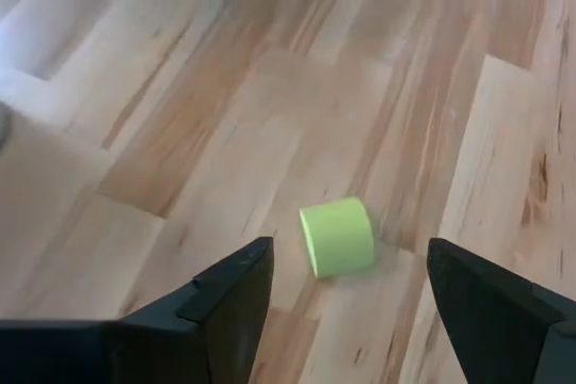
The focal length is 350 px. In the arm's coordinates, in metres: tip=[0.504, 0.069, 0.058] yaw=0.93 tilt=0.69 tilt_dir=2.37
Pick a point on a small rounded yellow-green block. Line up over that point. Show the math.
Small rounded yellow-green block: at (336, 237)
Going straight down, the gripper lands at: (334, 275)
Error right in the image ≈ 0.000 m
Error up in the image ≈ 0.017 m
Image right, in the arm's axes = (cos(yaw), sin(yaw)) = (cos(0.93), sin(0.93)) = (0.598, 0.802)
Image up, in the arm's axes = (-sin(yaw), cos(yaw)) = (-0.802, 0.598)
Move = error right × image right + error up × image up = 0.000 × (0.598, 0.802) + 0.017 × (-0.802, 0.598) = (-0.014, 0.010) m
New position = tip + move = (0.504, 0.069) + (-0.014, 0.010) = (0.490, 0.079) m
Length of the move = √((-0.014)² + 0.010²) = 0.017 m
Lined up already (within 0.02 m)? 0.017 < 0.02, so yes
